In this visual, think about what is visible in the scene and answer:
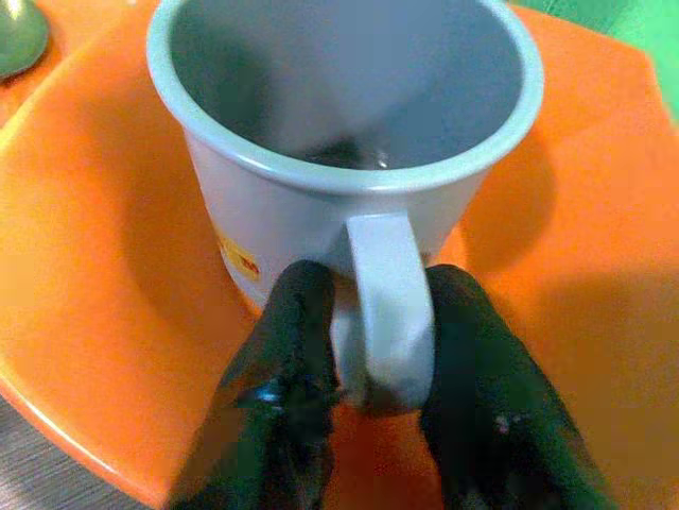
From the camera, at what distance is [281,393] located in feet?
0.196

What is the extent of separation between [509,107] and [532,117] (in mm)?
10

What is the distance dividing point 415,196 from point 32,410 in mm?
81

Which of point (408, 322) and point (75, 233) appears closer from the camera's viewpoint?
point (408, 322)

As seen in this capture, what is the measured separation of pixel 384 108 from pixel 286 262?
2.81 inches

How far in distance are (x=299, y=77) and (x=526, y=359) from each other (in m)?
0.107

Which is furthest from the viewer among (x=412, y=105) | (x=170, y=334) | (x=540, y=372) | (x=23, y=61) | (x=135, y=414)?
(x=23, y=61)

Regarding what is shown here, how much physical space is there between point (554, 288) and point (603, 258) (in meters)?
0.016

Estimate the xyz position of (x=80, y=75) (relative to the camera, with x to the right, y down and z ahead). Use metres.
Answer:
(-0.072, -0.048, 0.119)

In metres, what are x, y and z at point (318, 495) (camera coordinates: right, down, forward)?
(-0.003, 0.037, 0.065)

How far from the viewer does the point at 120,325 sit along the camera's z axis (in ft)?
0.336

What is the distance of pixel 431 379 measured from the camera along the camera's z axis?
6.9cm

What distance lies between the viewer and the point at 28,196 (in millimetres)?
104

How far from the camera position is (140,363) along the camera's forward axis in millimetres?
98

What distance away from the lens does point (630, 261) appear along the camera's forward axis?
0.406ft

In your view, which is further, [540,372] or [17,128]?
[17,128]

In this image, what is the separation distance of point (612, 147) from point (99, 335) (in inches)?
6.23

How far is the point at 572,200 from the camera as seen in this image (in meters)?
0.140

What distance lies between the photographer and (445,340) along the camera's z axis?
0.068 meters

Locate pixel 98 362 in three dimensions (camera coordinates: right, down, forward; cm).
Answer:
(-5.2, 2.4, 9.3)

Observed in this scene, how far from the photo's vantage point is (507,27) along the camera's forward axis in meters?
0.101

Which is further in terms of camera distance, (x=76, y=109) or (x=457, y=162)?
(x=76, y=109)

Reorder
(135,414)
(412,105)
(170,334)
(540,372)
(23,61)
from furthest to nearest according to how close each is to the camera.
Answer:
(23,61), (412,105), (170,334), (135,414), (540,372)
